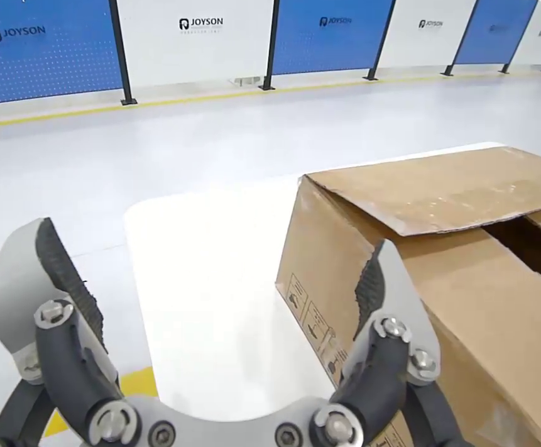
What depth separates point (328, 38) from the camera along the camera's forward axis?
10.305 feet

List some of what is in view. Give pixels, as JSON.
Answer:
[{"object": "box", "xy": [461, 292]}]

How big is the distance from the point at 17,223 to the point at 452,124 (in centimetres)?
342.1

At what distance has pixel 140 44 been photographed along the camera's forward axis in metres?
2.29

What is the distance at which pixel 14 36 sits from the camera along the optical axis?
5.987ft

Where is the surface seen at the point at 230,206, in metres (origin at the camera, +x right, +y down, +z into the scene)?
(-0.068, -0.029, 0.512)

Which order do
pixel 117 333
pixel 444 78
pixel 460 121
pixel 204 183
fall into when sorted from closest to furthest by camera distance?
pixel 117 333
pixel 204 183
pixel 460 121
pixel 444 78

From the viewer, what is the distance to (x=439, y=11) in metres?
3.64

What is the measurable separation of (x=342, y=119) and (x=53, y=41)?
2374 millimetres

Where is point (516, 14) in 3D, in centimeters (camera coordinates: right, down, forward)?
(333.1, -281.5, 424.9)

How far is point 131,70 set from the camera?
2.36 meters

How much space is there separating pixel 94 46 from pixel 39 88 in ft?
1.80

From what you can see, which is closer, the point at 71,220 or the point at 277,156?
the point at 71,220

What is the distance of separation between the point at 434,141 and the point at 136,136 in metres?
2.31

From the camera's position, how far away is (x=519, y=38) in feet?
15.01

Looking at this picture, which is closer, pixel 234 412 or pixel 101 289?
pixel 234 412

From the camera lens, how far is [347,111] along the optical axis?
2.85 meters

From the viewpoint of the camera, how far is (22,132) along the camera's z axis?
1.90 metres
